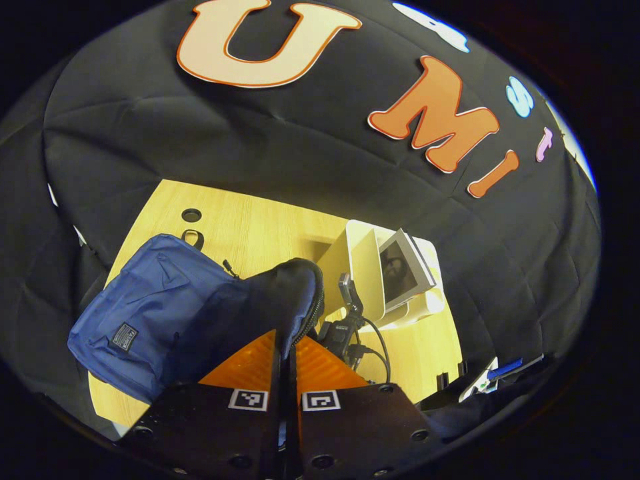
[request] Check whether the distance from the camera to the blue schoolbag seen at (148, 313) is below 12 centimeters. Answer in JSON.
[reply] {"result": false}
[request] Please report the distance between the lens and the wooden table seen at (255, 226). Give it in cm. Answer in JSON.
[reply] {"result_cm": 58.5}
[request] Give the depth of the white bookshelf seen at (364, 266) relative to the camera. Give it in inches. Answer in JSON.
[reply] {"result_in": 20.5}
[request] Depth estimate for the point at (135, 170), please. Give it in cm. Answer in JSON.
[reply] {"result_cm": 41.2}
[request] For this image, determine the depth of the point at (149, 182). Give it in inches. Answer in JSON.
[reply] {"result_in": 19.0}
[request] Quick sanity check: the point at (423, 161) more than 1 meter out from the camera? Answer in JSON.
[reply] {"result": false}
